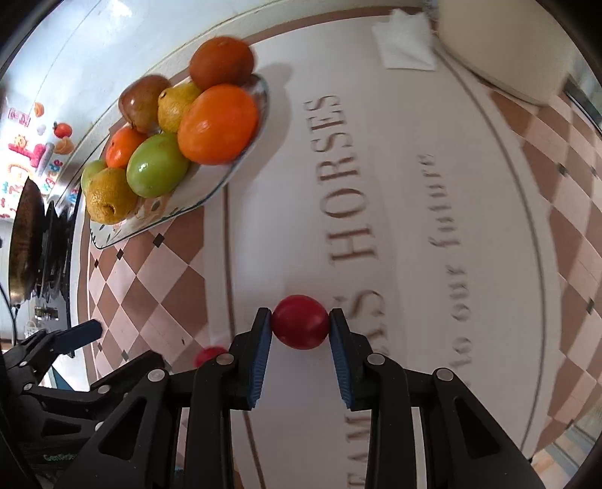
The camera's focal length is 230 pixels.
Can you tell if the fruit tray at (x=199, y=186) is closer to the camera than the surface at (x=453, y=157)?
No.
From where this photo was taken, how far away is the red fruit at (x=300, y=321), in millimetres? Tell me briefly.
The red fruit at (x=300, y=321) has a depth from the camera of 114 millimetres.
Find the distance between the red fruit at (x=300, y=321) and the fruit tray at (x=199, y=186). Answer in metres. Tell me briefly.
distance from the red fruit at (x=300, y=321) to the fruit tray at (x=199, y=186) is roughly 0.137 metres
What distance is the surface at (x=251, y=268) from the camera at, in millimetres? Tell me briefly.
Seen from the camera, the surface at (x=251, y=268) lies at a depth of 161 millimetres.
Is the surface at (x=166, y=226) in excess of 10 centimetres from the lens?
Yes.
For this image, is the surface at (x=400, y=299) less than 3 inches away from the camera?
No.
